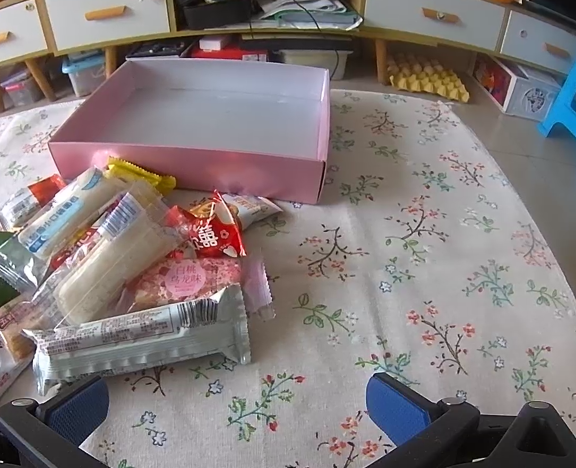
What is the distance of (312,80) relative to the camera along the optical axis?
1.458ft

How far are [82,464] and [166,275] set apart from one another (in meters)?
0.20

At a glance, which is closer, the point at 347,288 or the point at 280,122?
the point at 347,288

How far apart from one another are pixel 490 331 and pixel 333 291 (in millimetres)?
125

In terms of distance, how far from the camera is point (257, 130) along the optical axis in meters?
0.41

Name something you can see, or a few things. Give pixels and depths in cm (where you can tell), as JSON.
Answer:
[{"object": "pink packet", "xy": [192, 280], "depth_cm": 24.8}, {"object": "red packet", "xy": [214, 237], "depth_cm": 25.4}, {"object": "clear-wrapped pale roll", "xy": [115, 269]}, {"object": "pink box", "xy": [195, 166], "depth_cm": 31.6}, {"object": "silver packet", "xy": [142, 341], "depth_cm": 20.9}]

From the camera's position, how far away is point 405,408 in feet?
0.33

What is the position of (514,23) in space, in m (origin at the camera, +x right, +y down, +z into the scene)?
(0.742, -0.693, 0.994)

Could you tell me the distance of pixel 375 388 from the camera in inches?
4.79

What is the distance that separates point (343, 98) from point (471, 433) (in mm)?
457

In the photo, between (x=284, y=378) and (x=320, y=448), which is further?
(x=284, y=378)

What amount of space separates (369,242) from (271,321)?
10.7cm

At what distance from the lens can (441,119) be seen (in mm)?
468

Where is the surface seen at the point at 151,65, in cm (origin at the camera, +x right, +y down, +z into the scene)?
(-16.0, -21.2, 43.5)

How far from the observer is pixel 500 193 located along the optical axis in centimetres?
37.2

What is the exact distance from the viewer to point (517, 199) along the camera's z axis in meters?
0.36

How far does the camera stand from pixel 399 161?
396 millimetres

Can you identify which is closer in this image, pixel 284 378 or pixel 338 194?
pixel 284 378
